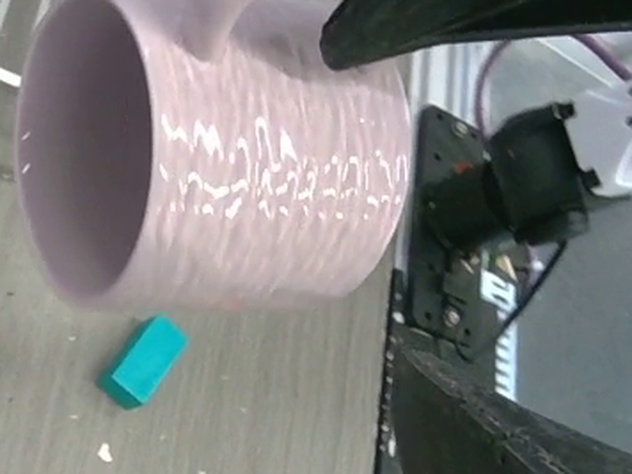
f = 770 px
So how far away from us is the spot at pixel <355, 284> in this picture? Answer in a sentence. The distance between the lens and the spot at pixel <355, 284> is 234 millimetres.
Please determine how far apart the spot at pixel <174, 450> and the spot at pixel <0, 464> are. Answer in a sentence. The distance separating the spot at pixel <174, 450> and the spot at pixel <0, 464> is roughly 104 millimetres.
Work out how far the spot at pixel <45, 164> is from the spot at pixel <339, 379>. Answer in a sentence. Between the spot at pixel <45, 164> and the spot at pixel <339, 379>, the distance is 343 millimetres.
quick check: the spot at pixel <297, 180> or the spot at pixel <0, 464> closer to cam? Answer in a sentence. Comparing how far the spot at pixel <297, 180> and the spot at pixel <0, 464> are from the camera, the nearer is the spot at pixel <297, 180>.
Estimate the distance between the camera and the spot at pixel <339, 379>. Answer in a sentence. The depth of the spot at pixel <339, 379> is 536 millimetres.
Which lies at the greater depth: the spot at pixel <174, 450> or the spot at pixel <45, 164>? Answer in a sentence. Comparing the spot at pixel <174, 450> with the spot at pixel <45, 164>, the object at greater depth is the spot at pixel <174, 450>.
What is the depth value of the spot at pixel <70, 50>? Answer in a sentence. In this image, the depth of the spot at pixel <70, 50> is roughly 230 millimetres.
